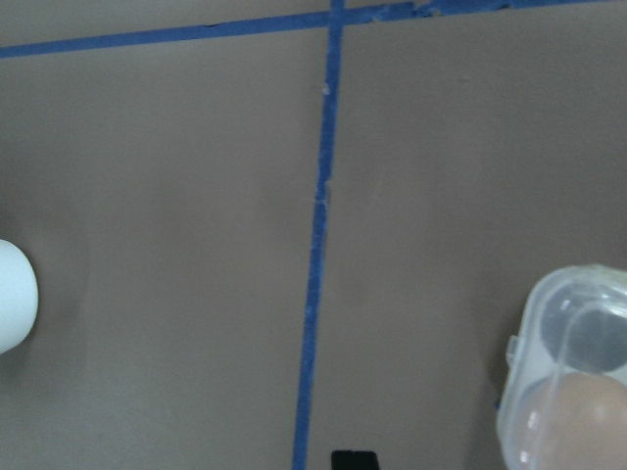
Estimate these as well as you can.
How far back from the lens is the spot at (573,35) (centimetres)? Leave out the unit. 23.4
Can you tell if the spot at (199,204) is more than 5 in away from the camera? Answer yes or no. Yes.
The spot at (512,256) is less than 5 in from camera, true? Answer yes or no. No.
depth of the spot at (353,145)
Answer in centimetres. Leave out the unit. 28.2
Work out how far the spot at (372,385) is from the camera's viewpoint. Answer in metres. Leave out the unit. 0.280
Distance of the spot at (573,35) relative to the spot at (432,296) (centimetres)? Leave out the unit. 15.7
